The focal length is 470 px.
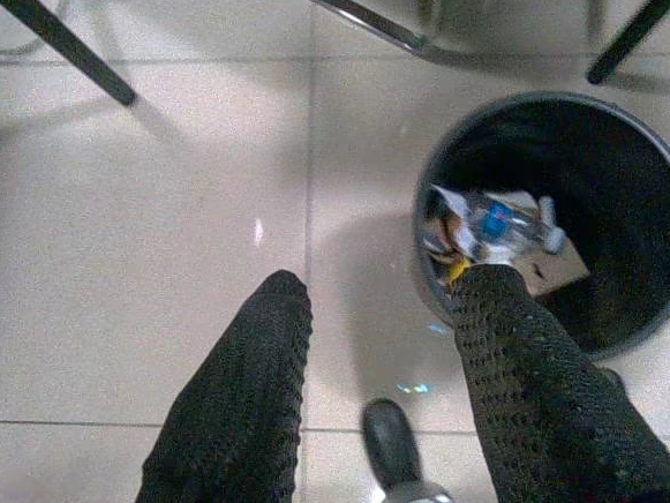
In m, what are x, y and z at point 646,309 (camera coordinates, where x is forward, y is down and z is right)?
(0.407, 0.052, 0.276)

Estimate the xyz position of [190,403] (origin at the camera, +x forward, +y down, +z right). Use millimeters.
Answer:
(62, 20, -19)

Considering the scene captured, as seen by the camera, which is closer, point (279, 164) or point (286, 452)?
point (286, 452)

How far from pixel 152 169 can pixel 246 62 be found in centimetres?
20.7

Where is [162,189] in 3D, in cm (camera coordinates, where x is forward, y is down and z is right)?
(67.7, -8.9, -24.9)

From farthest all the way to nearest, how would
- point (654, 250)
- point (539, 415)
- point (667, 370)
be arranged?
point (667, 370), point (654, 250), point (539, 415)

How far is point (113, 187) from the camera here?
68.1 centimetres

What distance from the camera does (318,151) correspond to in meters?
0.670

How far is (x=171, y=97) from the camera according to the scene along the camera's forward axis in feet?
2.268

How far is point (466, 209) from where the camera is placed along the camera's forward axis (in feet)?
1.675

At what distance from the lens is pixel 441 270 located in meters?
0.517

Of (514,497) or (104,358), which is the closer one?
(514,497)

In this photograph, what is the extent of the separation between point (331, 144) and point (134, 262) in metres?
0.326

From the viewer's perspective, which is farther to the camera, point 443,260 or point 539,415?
point 443,260

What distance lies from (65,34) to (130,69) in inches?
6.48

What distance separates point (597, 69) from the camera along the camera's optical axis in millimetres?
641

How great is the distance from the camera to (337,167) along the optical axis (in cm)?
66.6

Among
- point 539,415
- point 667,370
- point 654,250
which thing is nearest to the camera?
point 539,415

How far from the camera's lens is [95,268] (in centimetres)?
67.1

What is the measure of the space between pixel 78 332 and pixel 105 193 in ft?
0.663

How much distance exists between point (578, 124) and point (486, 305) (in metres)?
0.436

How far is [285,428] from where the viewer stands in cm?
6.5

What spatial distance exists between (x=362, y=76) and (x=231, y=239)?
300 millimetres
